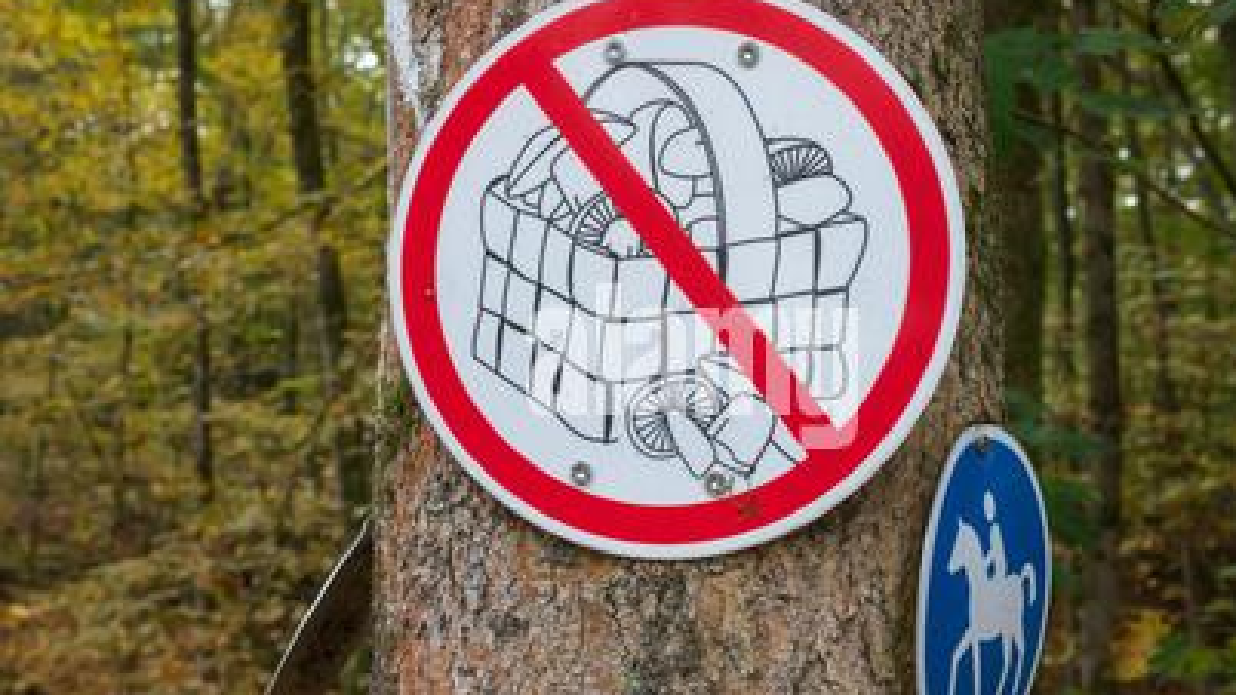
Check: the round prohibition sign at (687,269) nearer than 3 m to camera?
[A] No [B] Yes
B
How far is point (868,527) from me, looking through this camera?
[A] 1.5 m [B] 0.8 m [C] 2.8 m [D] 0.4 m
A
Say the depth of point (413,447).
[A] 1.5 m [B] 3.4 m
A
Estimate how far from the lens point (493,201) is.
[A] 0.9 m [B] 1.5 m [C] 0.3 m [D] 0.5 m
B
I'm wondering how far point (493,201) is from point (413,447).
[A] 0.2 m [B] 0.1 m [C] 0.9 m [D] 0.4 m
A
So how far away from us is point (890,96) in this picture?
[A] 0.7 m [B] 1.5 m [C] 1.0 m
B
